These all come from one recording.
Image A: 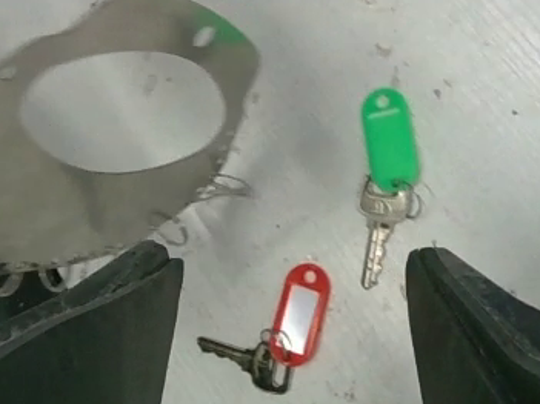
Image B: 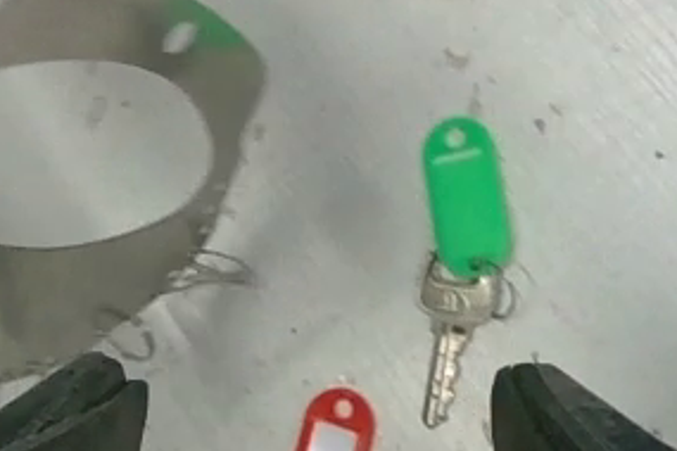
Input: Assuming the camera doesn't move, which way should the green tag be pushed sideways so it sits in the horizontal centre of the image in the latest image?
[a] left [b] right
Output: a
